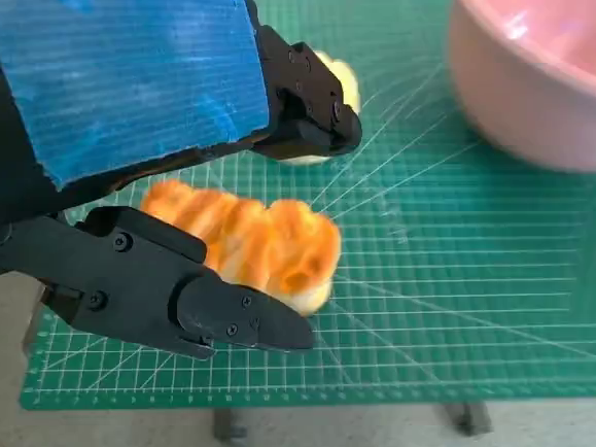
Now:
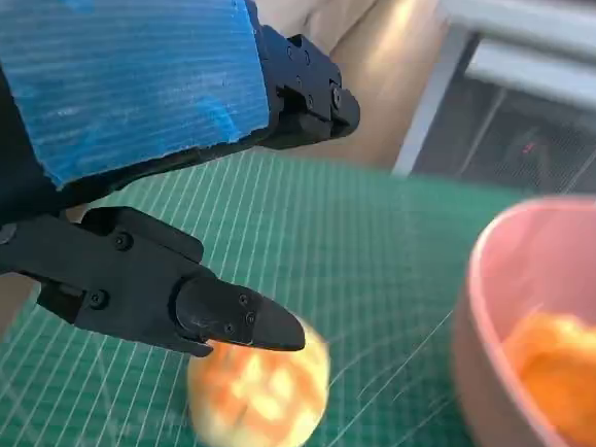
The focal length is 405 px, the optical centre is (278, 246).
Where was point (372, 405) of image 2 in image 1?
[390, 122]
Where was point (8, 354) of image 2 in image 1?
hidden
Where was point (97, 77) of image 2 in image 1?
on the gripper
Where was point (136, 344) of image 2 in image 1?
hidden
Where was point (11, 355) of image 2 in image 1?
hidden
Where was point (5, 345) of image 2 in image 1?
hidden
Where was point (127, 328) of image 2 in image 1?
on the gripper
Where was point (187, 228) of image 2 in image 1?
hidden
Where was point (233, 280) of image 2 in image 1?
hidden
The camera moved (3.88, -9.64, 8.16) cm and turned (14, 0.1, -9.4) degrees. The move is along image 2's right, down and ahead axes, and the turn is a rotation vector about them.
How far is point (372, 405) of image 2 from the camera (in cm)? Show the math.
Match in image 1: (390, 122)
Lens distortion: small
With the camera's turn undone = (390, 122) rotated by (-14, -0.1, 9.4) degrees = (395, 243)
Disparity in y = 243 - 405 = -162 px
Pixels from centre = 243 - 246 = -3 px
Depth = (focal length · move down - pixels from centre · move ahead) / disparity = (405 · (-9.64) - (-3) · 8.16) / (-162) = (-3904.2 - (-24.48)) / (-162) = -3879.72 / (-162) = 23.9 cm
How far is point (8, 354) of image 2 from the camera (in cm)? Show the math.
Match in image 1: hidden, so can't triangulate
Estimated depth ≈ 22.8 cm
